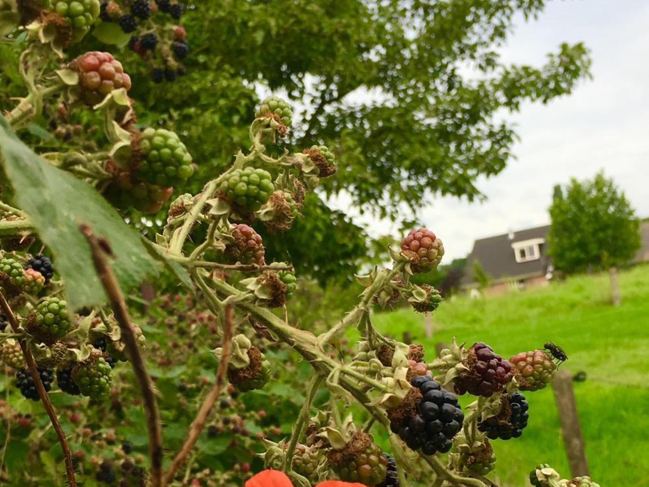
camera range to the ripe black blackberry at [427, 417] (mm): 322
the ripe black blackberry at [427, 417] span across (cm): 2
